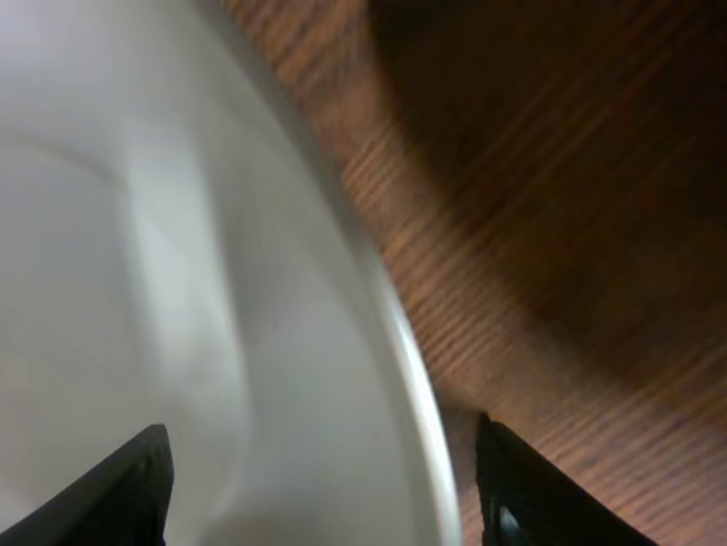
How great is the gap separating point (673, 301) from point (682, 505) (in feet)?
0.128

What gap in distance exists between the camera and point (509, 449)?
0.080 m

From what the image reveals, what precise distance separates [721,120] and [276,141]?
6.8cm

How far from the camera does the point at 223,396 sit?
0.315 feet

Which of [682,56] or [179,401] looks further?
[179,401]

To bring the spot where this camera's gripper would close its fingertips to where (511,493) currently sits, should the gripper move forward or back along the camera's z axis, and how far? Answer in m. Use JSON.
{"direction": "back", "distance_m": 0.022}

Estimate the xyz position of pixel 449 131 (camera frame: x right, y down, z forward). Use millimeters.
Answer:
(14, -24, 84)

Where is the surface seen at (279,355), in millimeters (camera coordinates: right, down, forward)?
(-16, 16, 92)

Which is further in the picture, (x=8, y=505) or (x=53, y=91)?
(x=8, y=505)

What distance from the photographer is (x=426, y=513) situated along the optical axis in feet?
0.319

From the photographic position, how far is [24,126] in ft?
0.280

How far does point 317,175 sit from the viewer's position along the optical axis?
0.083 m

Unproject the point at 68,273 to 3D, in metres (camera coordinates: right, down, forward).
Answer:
(-0.060, 0.000, 0.094)

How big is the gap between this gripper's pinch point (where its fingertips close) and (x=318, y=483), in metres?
0.009

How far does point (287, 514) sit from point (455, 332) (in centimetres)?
5.2

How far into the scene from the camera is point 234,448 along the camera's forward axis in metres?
0.099

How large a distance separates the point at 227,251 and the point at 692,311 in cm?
7.9

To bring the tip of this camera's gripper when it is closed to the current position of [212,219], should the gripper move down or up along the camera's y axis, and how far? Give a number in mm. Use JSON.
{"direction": "up", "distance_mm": 44}

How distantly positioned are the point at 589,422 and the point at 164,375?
8.1 cm

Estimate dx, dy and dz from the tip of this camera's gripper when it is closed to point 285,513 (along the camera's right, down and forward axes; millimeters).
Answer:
(-7, 16, 8)

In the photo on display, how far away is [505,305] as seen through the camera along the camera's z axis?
0.293 ft

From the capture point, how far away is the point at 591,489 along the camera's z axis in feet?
0.315

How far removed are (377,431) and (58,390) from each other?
0.070 metres

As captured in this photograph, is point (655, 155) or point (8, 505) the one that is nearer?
point (655, 155)

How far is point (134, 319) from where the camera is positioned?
9.4 cm
